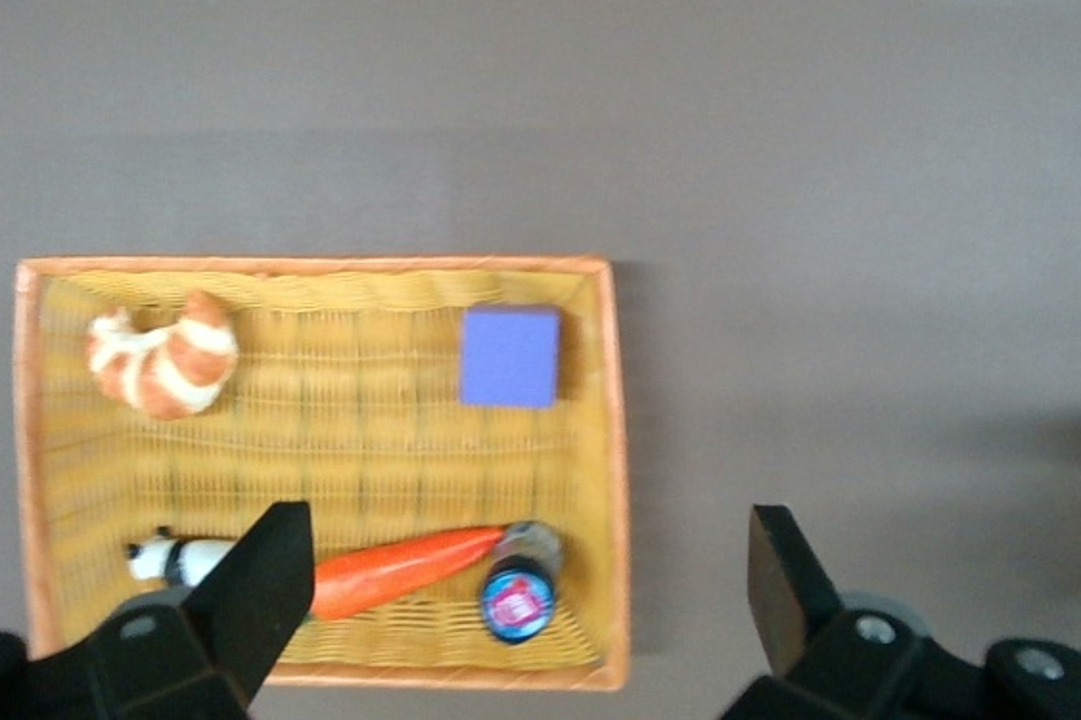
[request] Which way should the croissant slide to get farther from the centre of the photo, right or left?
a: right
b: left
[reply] b
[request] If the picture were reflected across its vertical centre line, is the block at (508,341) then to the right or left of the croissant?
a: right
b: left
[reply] b
